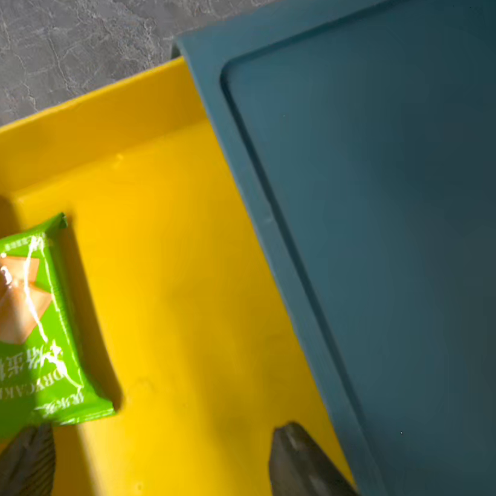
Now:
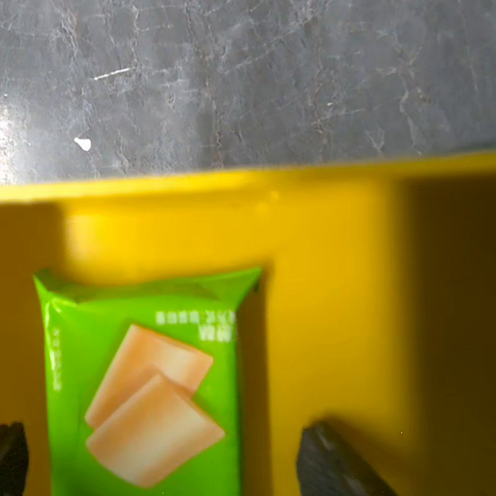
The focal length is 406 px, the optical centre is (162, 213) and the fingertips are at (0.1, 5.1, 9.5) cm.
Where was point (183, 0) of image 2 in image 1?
[64, 82]
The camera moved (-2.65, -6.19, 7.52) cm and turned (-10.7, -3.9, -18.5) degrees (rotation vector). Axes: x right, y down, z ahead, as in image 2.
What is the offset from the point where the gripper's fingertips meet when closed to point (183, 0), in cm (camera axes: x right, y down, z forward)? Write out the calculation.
Match in image 1: (64, 82)
Lens distortion: small, but non-square pixels can throw off triangulation
Depth ≈ 24.6 cm
Right of the camera ≈ 1.3 cm
Down from the camera ≈ -12.0 cm
Offset = (right, down, depth) − fingertips = (1.3, -12.0, 24.6) − (0.1, 5.1, 9.5) = (1.2, -17.1, 15.1) cm
Would closing now pinch that exact spot? no
